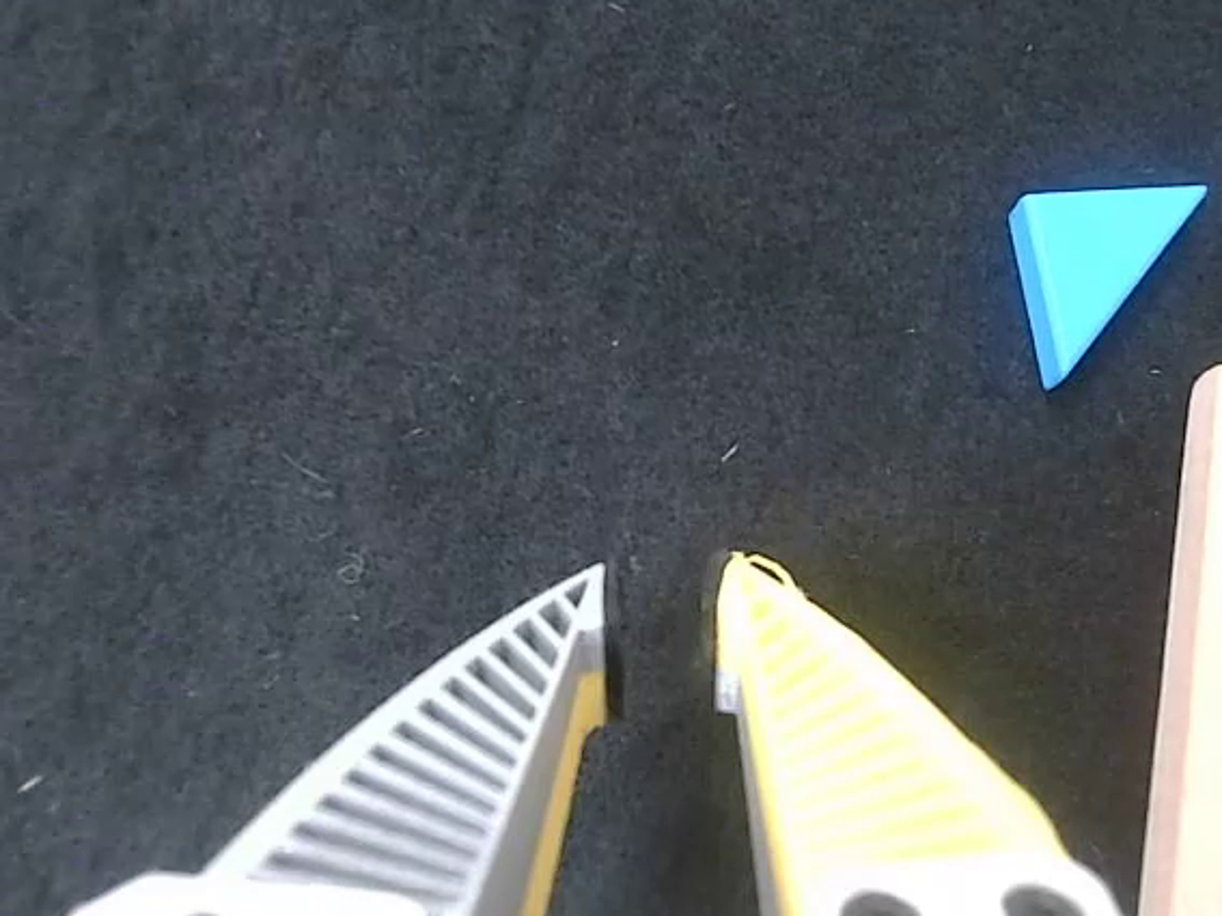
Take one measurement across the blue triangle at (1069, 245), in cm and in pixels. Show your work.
Actual size ≈ 2.5 cm
Edge pixels: (1015, 203), (1131, 292)
Size in pixels = √((1131 − 1015)² + (292 − 203)²) = 146 px
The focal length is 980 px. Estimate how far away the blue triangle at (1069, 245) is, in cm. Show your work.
Depth = focal length × actual size ÷ size in pixels = 980 × 2.5 ÷ 146 = 16.8 cm
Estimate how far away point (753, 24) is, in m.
0.188
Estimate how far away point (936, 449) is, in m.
0.164
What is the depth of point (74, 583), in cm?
15.4
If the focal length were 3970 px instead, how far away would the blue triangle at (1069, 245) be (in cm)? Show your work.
Depth = focal length × actual size ÷ size in pixels = 3970 × 2.5 ÷ 146 = 68.0 cm
